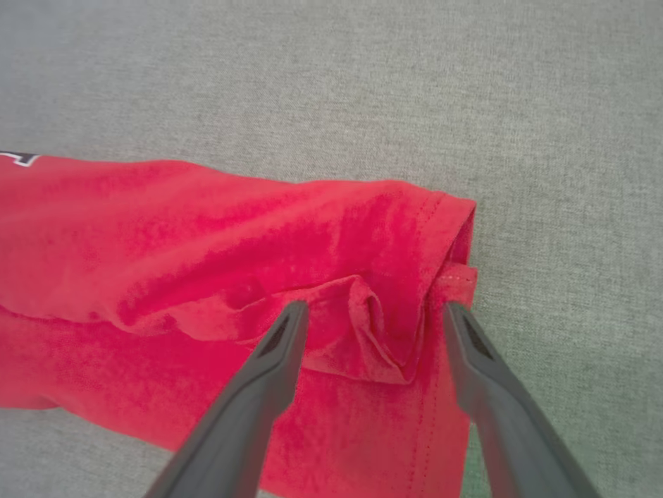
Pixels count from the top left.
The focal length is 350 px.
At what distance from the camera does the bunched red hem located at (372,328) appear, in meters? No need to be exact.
0.12 m
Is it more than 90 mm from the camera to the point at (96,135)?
yes
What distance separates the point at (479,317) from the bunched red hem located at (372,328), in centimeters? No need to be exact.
5 cm
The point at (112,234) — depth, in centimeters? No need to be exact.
16 cm
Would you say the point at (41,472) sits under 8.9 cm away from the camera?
no
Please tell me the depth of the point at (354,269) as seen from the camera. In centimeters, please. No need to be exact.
13 cm
